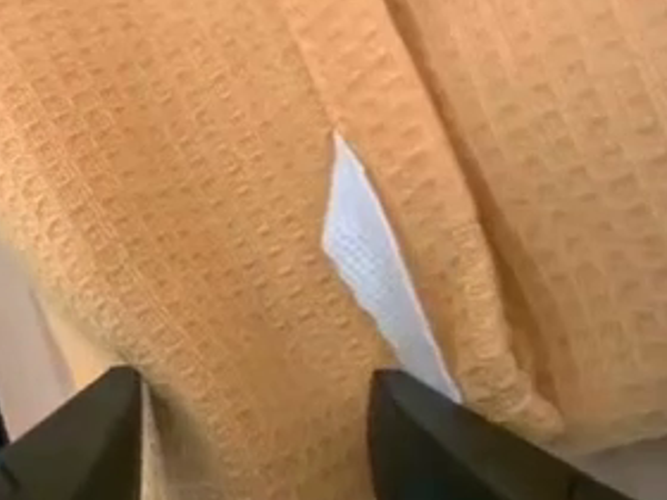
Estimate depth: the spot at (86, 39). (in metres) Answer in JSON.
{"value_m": 0.107}
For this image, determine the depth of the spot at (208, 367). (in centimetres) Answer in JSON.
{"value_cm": 10.2}
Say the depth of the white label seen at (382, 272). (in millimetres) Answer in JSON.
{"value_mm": 104}
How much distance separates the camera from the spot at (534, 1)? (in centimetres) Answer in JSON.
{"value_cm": 9.3}
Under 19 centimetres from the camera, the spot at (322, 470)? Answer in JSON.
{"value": true}
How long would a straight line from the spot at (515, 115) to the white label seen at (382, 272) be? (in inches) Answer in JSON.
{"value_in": 1.0}
